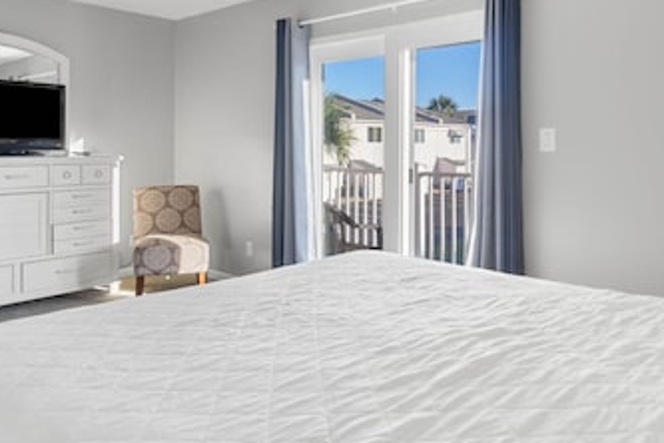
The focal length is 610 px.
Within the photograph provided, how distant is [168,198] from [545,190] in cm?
306

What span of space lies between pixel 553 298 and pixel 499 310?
24 cm

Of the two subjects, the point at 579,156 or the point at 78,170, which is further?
the point at 78,170

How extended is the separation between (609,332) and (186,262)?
3503 mm

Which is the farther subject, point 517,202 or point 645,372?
point 517,202

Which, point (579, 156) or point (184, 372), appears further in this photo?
point (579, 156)

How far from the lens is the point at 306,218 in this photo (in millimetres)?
4527

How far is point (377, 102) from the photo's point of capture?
13.6 feet

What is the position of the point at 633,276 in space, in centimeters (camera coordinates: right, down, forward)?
(145, 25, 299)

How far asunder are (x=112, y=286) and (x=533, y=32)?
3.85 meters

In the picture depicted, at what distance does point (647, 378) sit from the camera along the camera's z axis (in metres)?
1.34

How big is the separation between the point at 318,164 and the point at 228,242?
1229 mm

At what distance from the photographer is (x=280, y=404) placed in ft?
4.06

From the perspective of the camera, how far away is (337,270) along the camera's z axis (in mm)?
2391

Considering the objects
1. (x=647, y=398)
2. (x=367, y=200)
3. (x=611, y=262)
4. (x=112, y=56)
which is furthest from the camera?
(x=112, y=56)

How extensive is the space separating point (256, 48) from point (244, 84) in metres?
0.32

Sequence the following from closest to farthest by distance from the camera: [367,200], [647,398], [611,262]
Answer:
[647,398] → [611,262] → [367,200]

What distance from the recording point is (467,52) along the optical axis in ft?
12.0

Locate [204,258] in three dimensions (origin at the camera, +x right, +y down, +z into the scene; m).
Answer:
(-0.98, 0.27, 4.76)

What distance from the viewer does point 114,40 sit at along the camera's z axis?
16.9ft

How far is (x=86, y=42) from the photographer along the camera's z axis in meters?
4.99

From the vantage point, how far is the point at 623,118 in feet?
9.59

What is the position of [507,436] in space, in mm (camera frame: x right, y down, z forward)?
(301, 362, 1099)
